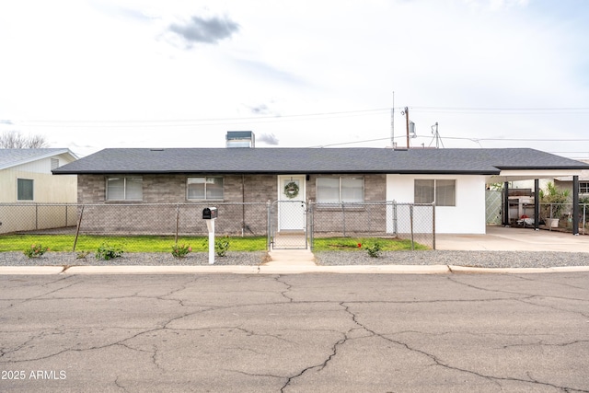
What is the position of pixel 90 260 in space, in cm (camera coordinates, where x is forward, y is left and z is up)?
(1221, 508, -158)

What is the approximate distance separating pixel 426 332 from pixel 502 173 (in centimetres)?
1619

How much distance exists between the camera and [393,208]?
19172mm

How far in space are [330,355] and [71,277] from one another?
288 inches

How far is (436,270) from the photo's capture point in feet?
36.2

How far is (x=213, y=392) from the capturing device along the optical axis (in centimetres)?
417

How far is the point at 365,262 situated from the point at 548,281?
12.8 ft

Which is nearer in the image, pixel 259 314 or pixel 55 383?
pixel 55 383

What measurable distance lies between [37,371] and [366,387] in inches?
122

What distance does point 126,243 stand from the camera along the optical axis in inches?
631

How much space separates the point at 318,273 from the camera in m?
10.8

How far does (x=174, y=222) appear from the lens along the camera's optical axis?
63.1 feet

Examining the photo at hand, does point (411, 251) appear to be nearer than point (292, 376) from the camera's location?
No

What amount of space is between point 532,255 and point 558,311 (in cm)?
639

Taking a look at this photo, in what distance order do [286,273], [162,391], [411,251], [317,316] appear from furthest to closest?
[411,251], [286,273], [317,316], [162,391]

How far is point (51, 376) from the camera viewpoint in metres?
4.51

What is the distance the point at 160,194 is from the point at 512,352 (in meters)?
16.3

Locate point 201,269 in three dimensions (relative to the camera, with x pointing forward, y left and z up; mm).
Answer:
(11062, 2108, -1641)

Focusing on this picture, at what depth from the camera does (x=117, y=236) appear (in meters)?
18.6

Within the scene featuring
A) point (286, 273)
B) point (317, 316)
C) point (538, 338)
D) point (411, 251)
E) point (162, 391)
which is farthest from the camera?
point (411, 251)

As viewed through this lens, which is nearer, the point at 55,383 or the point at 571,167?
the point at 55,383

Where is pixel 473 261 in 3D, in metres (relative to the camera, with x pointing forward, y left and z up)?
(11.89, -4.34, -1.59)

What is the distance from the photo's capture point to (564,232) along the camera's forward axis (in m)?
21.6
